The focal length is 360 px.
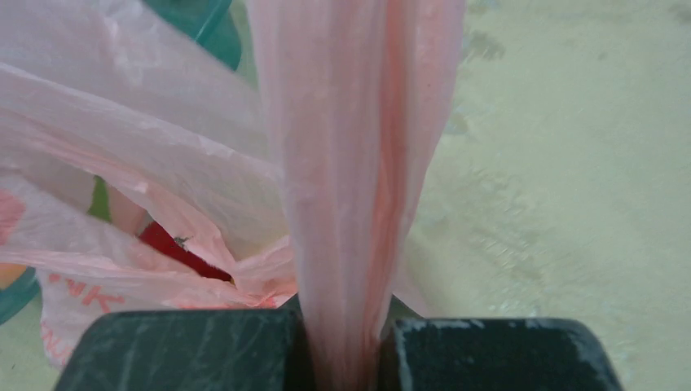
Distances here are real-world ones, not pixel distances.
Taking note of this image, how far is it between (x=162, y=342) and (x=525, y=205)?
0.932 feet

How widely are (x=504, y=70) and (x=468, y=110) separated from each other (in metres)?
0.051

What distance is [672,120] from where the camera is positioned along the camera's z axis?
273 millimetres

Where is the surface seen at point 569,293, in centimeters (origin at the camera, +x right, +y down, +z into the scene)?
(15.4, 6.6, 24.8)

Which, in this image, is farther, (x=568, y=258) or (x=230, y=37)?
(x=230, y=37)

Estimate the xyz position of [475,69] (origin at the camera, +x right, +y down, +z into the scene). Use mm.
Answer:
(111, -117, 315)

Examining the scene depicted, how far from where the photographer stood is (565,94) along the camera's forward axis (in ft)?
0.966

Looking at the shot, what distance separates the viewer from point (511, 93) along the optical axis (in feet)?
0.992

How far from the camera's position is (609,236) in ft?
0.838

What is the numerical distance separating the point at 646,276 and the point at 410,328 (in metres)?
0.293

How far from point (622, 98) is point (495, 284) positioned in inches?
7.37

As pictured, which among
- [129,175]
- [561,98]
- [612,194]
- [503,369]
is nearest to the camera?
[503,369]

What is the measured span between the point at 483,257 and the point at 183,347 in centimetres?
26.2

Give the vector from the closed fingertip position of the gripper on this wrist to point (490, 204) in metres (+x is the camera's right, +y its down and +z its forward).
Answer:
(0.111, -0.023, 0.128)

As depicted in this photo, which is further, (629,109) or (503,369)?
(629,109)

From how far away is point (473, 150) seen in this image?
0.293 meters

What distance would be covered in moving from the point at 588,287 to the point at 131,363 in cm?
29.0

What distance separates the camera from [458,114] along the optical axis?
305 mm

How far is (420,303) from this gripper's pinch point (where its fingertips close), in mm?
136

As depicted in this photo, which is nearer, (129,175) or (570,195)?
(129,175)

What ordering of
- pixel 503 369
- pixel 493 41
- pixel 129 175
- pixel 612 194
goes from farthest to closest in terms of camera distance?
pixel 493 41, pixel 612 194, pixel 129 175, pixel 503 369

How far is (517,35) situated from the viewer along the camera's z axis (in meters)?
0.319

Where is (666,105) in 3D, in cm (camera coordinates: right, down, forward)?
(25.0, -7.5, 27.7)

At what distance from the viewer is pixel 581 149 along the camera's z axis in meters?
0.278

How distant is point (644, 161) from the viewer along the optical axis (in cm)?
26.7

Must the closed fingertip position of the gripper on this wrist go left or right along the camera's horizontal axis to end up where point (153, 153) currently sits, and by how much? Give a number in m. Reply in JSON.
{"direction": "left", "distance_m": 0.079}

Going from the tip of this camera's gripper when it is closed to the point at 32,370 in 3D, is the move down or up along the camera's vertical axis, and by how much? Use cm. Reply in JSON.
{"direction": "down", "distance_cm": 11.8}
